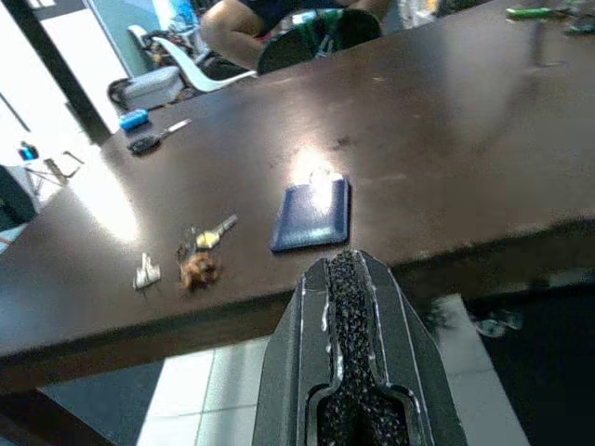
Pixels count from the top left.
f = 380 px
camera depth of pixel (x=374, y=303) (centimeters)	8
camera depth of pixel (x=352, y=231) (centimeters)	32
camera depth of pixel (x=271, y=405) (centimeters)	6
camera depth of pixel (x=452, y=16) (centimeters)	83
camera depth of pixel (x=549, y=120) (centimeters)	36
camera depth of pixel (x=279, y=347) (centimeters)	7
